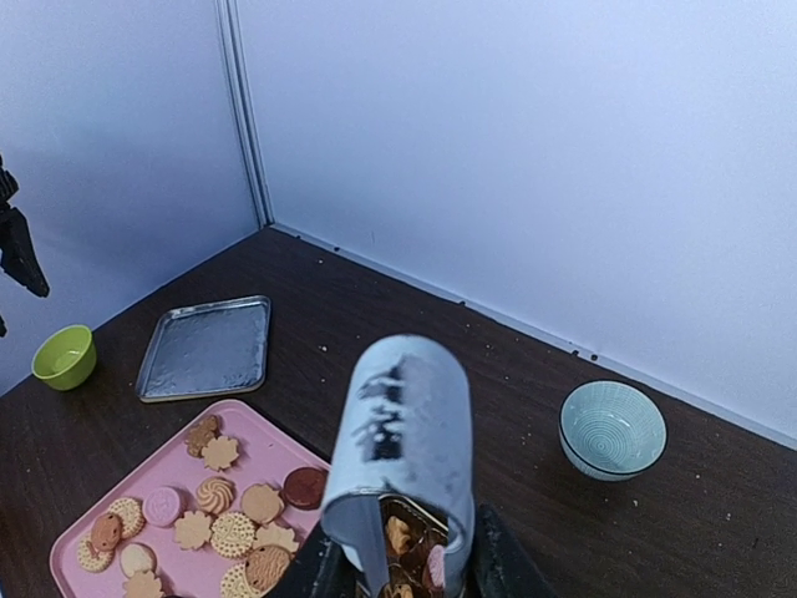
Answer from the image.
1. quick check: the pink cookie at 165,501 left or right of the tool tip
left
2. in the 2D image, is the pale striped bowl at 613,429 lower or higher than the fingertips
higher
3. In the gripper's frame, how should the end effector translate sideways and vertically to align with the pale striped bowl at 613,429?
0.214 m to the right and 0.195 m down
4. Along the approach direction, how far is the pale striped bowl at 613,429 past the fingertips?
roughly 0.238 m
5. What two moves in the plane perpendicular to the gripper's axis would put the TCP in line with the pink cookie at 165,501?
0.240 m to the left and 0.236 m down
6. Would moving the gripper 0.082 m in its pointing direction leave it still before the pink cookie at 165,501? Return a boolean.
true
